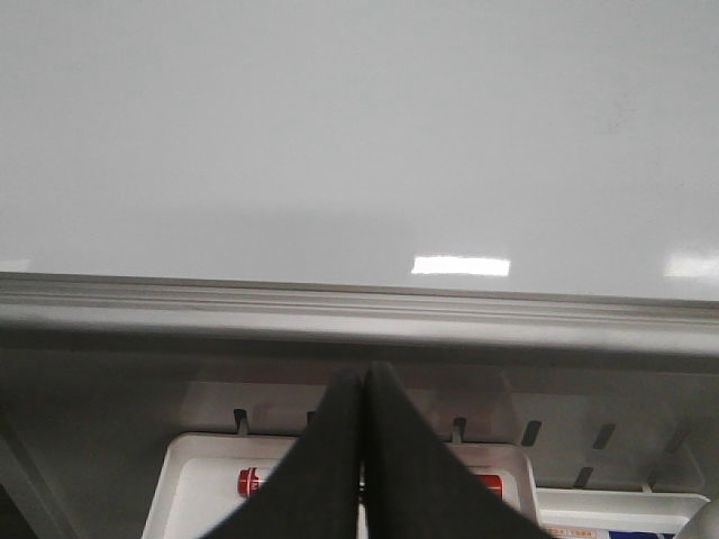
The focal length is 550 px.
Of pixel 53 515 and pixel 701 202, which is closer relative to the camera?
pixel 701 202

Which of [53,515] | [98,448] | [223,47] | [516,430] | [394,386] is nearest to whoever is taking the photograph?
[394,386]

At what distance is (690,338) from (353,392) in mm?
154

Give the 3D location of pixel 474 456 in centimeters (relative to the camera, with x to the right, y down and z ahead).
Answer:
(6.4, 11.6, 32.3)

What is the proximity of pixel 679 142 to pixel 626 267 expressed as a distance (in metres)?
0.05

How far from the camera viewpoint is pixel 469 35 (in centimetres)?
19.3

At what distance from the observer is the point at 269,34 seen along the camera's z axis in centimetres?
19.4

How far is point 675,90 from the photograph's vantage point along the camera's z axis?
0.638ft

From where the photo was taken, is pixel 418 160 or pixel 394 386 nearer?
pixel 394 386

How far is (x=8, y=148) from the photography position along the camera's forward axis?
0.647 feet

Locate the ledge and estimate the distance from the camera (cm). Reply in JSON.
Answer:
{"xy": [360, 304], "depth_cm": 20.0}

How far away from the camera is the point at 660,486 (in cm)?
34.6

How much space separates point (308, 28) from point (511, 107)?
76mm

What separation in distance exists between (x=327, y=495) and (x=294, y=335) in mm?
132

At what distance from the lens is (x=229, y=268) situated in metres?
0.20

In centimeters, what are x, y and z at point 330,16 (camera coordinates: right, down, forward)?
(-1.2, -8.4, 19.3)

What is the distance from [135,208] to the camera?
0.654 feet

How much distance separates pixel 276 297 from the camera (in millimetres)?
202
